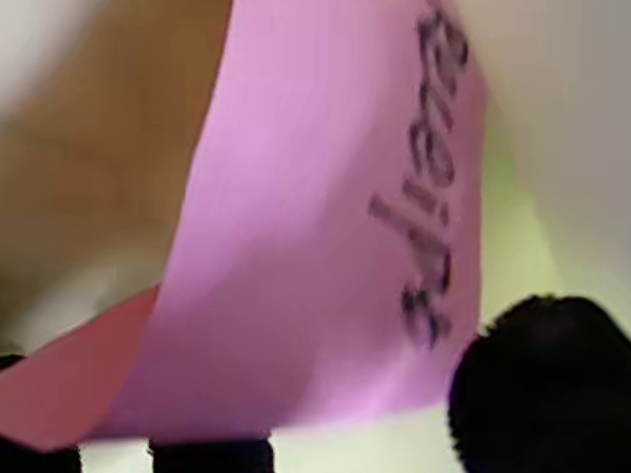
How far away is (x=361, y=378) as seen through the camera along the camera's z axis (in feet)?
0.44

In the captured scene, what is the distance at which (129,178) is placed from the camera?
6.04 inches

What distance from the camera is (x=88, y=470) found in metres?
0.17

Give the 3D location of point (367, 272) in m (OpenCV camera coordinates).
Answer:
(0.007, 0.006, 0.135)

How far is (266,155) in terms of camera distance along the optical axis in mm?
118

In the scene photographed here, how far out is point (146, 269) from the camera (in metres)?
0.16

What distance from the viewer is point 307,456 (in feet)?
0.72

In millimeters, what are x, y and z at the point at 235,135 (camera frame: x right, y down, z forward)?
(-11, -14, 114)

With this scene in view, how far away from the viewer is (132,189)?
0.15 meters

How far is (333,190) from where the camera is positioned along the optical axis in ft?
0.42

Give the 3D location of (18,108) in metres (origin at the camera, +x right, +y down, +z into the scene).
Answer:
(-0.051, -0.023, 0.133)

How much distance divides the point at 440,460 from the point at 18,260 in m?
0.17

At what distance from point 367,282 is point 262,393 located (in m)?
0.03

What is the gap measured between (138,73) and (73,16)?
1.7 centimetres

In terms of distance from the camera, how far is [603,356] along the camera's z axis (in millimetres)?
80
